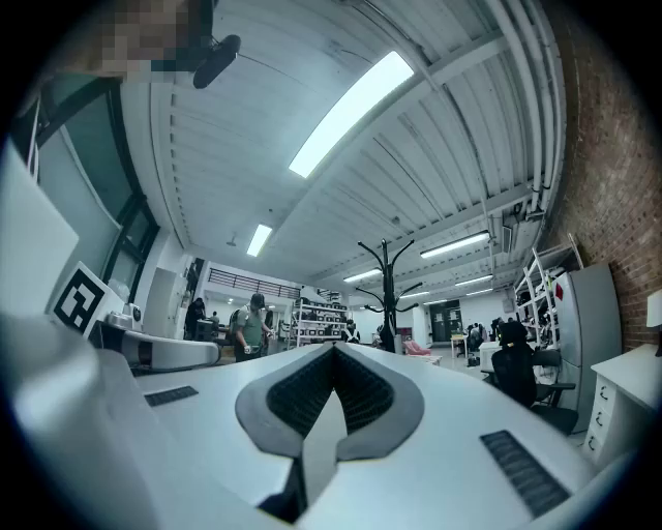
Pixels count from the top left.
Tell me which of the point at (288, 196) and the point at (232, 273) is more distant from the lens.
My answer is the point at (232, 273).
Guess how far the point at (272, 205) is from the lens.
222 centimeters from the camera.
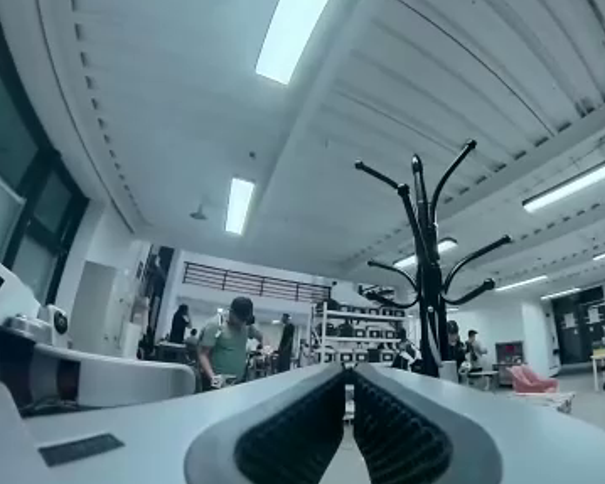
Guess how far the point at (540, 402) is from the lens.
126 centimeters from the camera.
